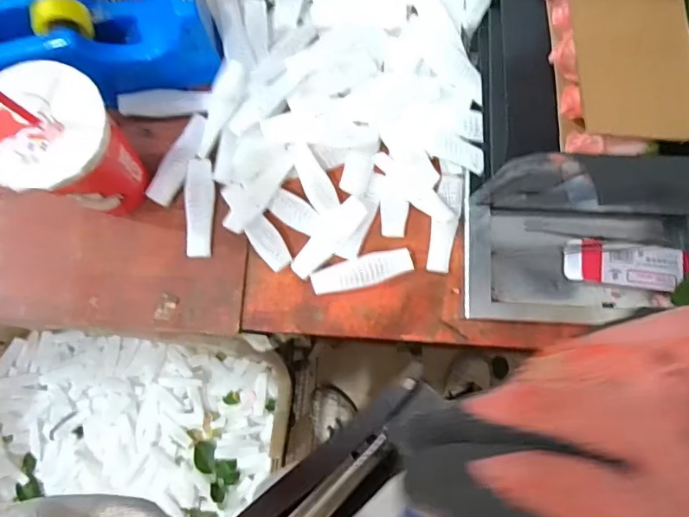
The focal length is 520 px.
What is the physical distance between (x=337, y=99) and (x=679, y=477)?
423 mm

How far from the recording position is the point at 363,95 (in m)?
0.478

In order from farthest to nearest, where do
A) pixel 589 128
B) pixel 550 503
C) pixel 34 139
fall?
pixel 34 139 → pixel 589 128 → pixel 550 503

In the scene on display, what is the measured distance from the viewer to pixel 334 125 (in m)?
0.473

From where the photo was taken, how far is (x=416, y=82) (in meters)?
0.473

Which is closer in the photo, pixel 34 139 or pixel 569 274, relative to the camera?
pixel 34 139

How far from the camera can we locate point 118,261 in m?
0.469

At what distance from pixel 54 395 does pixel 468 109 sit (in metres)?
1.079

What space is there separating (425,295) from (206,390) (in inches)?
30.96

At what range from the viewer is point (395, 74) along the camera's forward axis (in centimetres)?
47.8

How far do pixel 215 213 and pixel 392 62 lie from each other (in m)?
0.216

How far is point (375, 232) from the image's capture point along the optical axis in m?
0.468

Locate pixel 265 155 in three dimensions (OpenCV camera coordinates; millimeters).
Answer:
(-71, -93, 462)

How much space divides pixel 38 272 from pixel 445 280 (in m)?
0.367

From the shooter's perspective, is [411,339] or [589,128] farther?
[411,339]

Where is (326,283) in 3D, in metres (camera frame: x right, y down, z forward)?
(-0.016, 0.021, 0.460)

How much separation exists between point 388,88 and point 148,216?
249mm

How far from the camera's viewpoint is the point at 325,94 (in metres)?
0.478

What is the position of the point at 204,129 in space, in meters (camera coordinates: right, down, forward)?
(-0.129, -0.119, 0.472)

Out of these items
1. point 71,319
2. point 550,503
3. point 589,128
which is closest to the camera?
point 550,503

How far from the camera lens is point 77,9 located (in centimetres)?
41.5

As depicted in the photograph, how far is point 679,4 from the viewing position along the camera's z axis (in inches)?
13.28
